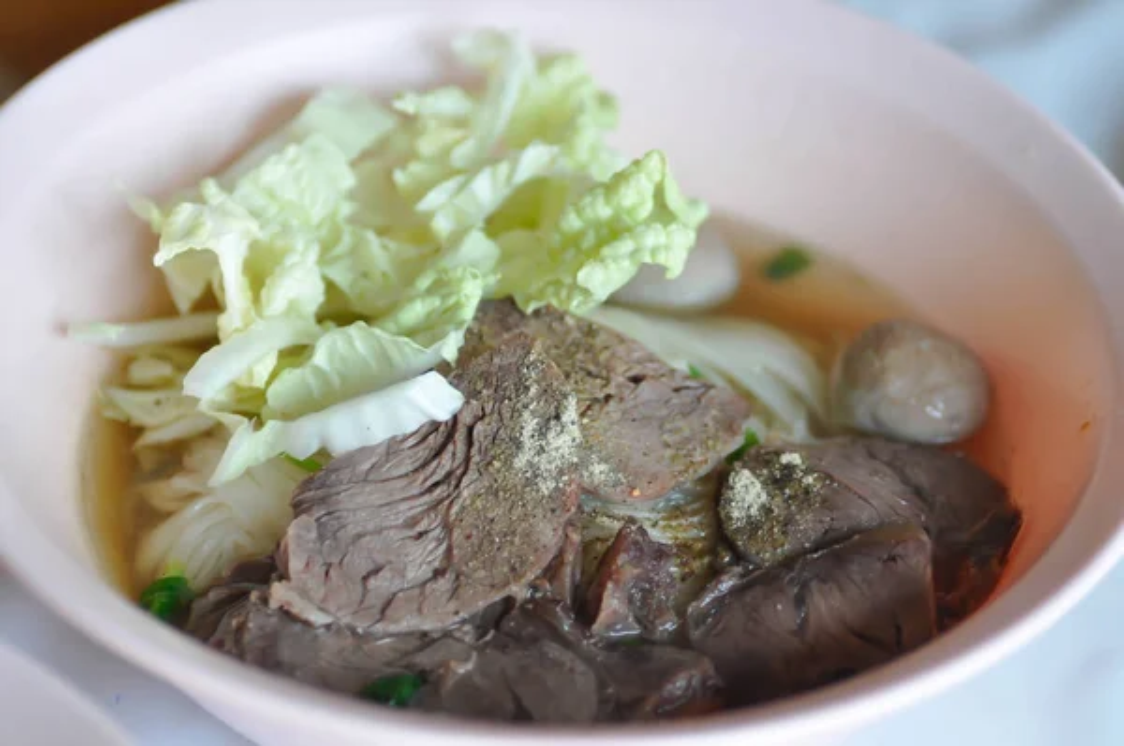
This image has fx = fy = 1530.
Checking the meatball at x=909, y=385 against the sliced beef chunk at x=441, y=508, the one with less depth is the sliced beef chunk.
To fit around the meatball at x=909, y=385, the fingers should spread 2.6 centimeters.
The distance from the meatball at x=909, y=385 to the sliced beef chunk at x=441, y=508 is 8.4 centimeters.
